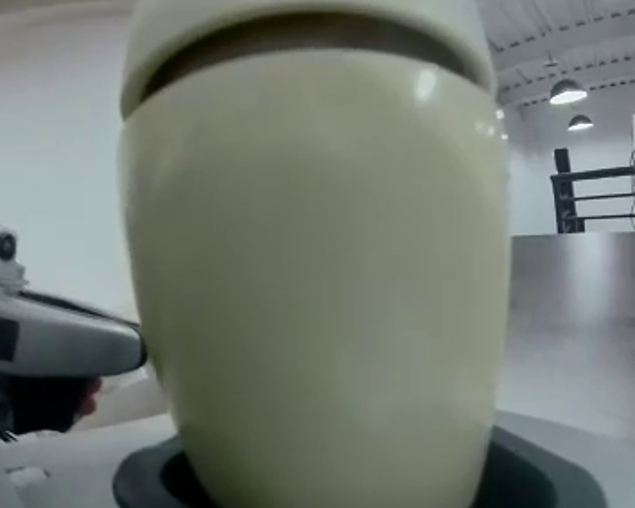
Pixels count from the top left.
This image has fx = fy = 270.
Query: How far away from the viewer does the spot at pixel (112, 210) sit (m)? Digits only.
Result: 1.309
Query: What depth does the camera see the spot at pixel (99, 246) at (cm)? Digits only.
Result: 128.8
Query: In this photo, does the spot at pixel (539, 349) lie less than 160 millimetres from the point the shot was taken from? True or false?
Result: False.
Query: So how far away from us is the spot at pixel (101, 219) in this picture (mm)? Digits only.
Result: 1285
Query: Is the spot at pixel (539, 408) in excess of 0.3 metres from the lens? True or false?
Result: False.
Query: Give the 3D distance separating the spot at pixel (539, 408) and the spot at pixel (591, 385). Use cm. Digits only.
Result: 5.3
